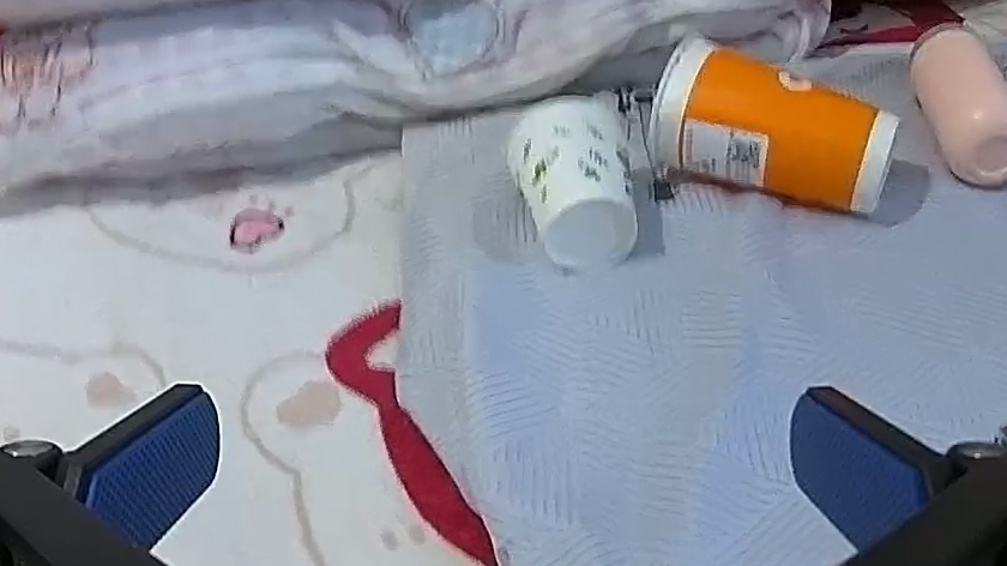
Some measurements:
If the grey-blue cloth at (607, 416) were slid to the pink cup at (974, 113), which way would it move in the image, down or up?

up

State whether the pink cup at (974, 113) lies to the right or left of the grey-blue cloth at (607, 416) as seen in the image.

right

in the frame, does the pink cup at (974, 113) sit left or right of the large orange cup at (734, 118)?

right

